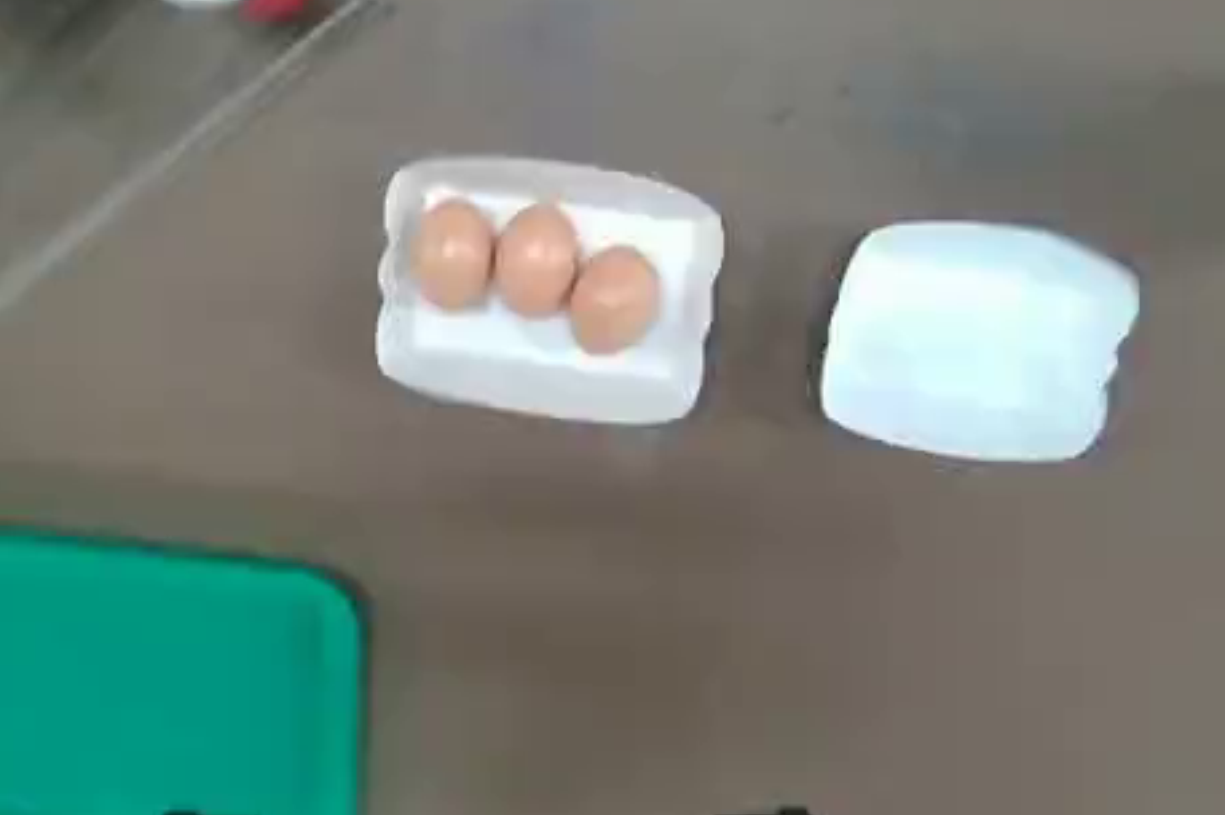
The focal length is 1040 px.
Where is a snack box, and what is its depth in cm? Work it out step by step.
Location: (977, 341)
Edge pixels: (829, 308), (1115, 369)
Span in pixels = √((1115 − 829)² + (369 − 308)²) = 292 px
Physical span ≈ 15.7 cm
Depth = focal length × physical span / span in pixels = 1040 × 15.7 / 292 = 55.9 cm
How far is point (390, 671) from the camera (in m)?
0.65
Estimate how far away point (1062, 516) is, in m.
0.59
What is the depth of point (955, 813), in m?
0.66
